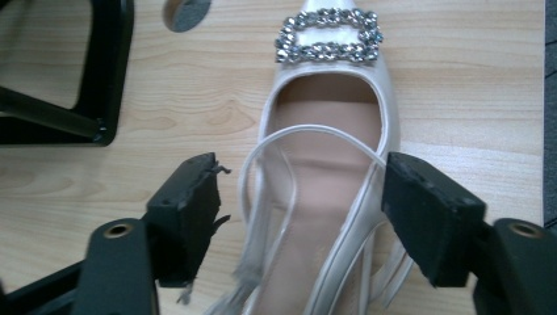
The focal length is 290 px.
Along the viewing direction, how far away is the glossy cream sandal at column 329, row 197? It's roughly 175 mm from the lens.
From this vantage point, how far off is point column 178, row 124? About 223 mm from the camera.
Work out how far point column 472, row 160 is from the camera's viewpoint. Close to 159 mm.
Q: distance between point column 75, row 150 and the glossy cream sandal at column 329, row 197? Best guess: 227 mm.
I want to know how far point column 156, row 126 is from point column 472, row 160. 220 mm or so.
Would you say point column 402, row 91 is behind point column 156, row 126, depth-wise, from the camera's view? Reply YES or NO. NO
